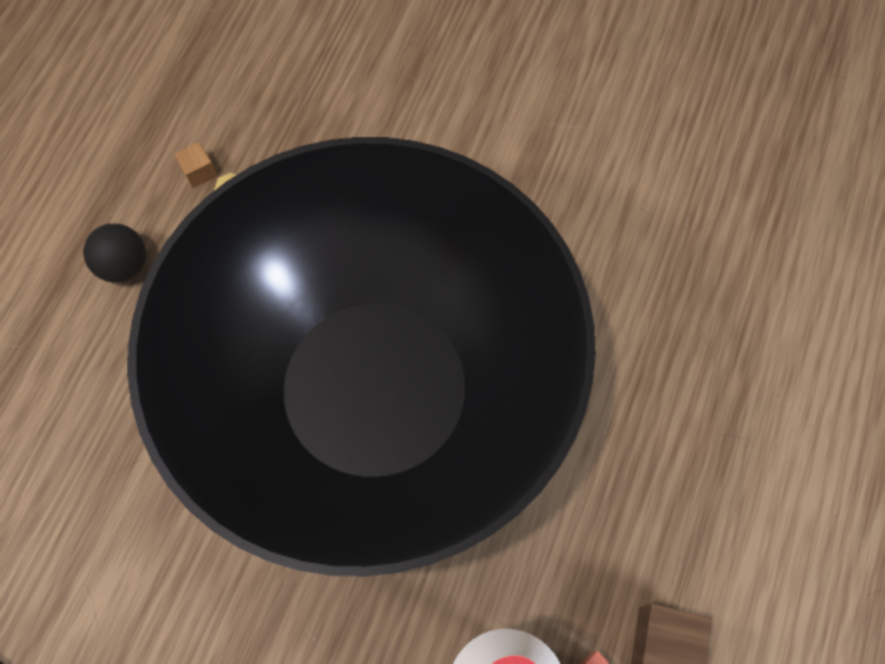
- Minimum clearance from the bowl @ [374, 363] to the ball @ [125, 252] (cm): 7.1
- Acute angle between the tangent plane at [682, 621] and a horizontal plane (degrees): 0
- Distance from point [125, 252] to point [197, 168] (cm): 8.2
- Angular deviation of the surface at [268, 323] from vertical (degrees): 48
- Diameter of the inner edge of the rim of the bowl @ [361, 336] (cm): 24.7
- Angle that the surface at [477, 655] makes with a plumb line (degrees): 25
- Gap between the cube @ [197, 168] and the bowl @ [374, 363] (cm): 9.3
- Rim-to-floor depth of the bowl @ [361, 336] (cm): 9.3
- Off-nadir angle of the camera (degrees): 21
